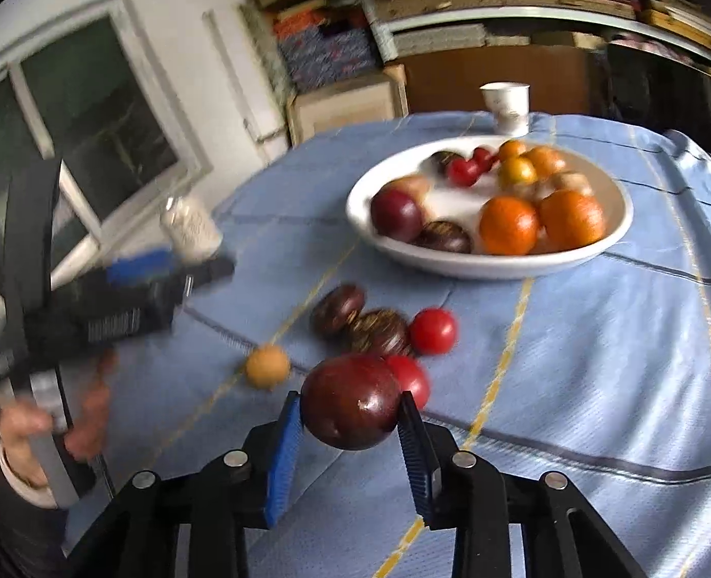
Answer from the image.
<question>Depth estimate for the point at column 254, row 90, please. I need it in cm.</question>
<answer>135.1 cm.</answer>
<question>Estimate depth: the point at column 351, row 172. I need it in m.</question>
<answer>0.449 m.</answer>
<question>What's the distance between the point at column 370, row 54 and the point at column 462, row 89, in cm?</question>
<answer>49.5 cm.</answer>
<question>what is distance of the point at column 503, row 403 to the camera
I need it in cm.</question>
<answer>14.4 cm.</answer>
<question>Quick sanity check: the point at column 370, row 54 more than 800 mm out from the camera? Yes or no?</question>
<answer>Yes.</answer>
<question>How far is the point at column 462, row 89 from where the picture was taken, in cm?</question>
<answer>105.8 cm.</answer>
